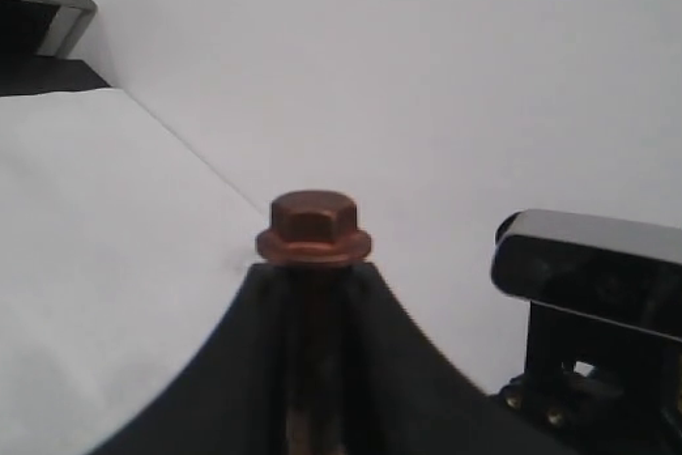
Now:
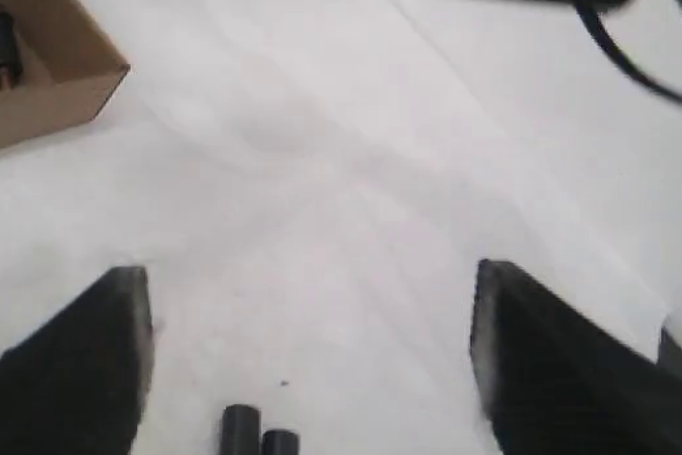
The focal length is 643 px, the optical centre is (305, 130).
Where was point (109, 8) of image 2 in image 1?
out of view
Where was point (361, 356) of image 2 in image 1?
out of view
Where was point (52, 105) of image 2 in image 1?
out of view
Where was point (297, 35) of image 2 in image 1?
[101, 217]
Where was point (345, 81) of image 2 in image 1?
[155, 256]
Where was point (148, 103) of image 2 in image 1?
out of view
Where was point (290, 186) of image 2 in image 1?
[95, 385]
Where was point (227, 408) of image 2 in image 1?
out of view
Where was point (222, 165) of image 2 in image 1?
[15, 379]
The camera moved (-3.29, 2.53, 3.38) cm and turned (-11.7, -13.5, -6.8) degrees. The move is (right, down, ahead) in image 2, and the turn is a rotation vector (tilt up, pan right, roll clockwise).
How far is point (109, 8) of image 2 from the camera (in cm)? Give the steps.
In image 1: out of view, so can't triangulate
Depth by eye ≈ 42.6 cm
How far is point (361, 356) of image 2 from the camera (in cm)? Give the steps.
In image 1: out of view, so can't triangulate
Depth by eye ≈ 36.1 cm
